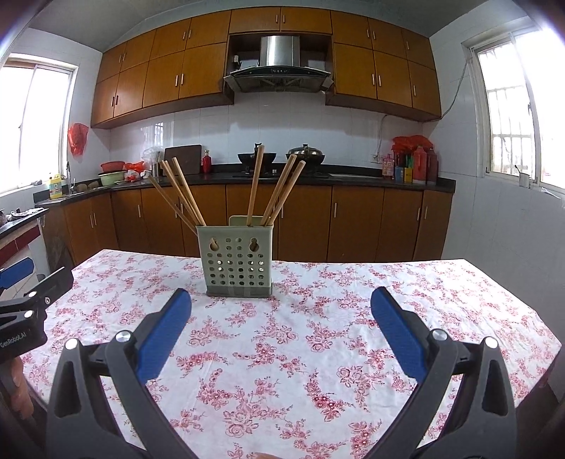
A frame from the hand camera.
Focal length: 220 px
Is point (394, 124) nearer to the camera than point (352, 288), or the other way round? I'd say point (352, 288).
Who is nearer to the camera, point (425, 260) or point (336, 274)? I'd say point (336, 274).
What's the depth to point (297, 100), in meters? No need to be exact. Roughly 1.8 m.
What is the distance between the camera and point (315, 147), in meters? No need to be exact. About 1.9 m from the camera.
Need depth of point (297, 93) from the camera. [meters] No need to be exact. The camera is 1.7 m from point (297, 93).
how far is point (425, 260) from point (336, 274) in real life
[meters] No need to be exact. Estimated: 1.6 m.
